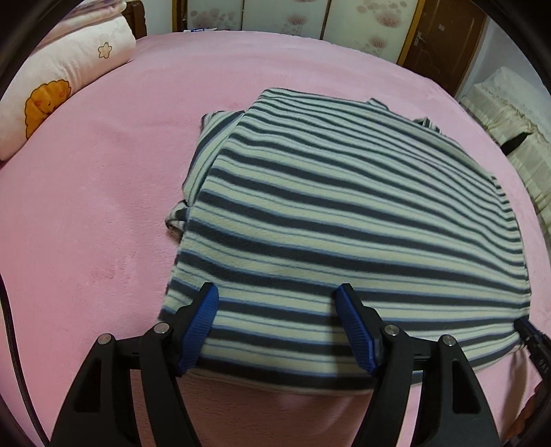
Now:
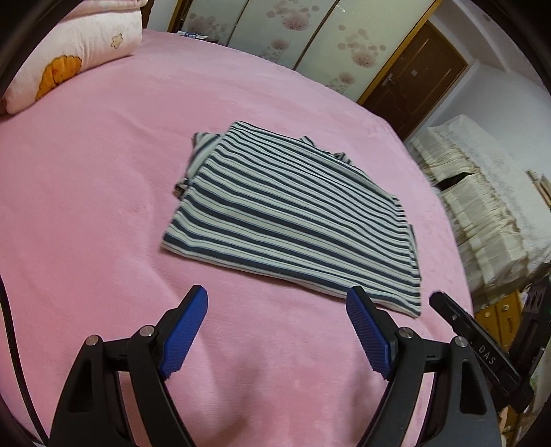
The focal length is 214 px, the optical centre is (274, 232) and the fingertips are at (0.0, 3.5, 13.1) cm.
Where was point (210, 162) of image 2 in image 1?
[236, 147]
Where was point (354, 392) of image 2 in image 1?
out of view
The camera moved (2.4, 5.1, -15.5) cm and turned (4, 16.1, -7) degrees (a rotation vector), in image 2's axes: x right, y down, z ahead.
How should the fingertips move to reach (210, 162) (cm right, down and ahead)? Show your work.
Same point in image 1: (236, 147)
Lens distortion: too large to triangulate
Depth ~ 30.5 cm
Right of the camera ~ -9.8 cm
Down from the camera ~ -10.8 cm
From the fingertips = (right, down, depth) - fingertips = (-9.8, -10.8, 30.5) - (0.0, 3.5, 13.1) = (-9.8, -14.3, 17.4) cm
Would the fingertips close on that exact spot? no
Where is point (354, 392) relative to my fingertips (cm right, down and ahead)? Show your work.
Same point in image 1: out of view, so can't triangulate
Depth ~ 20.4 cm
Right of the camera ~ 10.2 cm
Down from the camera ~ 20.6 cm
From the fingertips = (right, down, depth) - fingertips = (10.2, 20.6, 20.4) - (0.0, 3.5, 13.1) = (10.2, 17.1, 7.3) cm
Would the fingertips close on that exact spot? no
